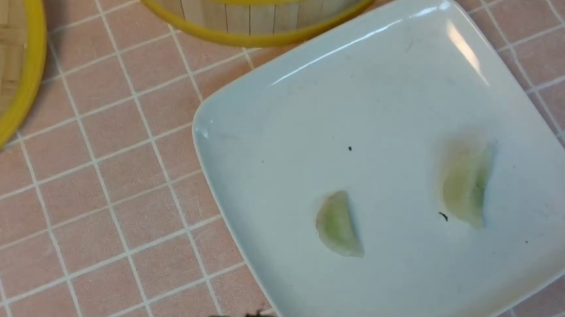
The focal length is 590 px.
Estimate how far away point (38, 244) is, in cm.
44.3
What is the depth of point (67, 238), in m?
0.443
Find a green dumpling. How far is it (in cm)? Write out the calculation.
Pixel: (333, 222)
Endpoints: (327, 197), (344, 255)
Apparent size = √((344 − 327)² + (255 − 197)²) = 60 px
Actual size ≈ 4.4 cm
Distance from the camera = focal length × actual size ÷ apparent size = 590 × 4.4 ÷ 60 = 43.3 cm
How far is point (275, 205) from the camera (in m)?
0.436
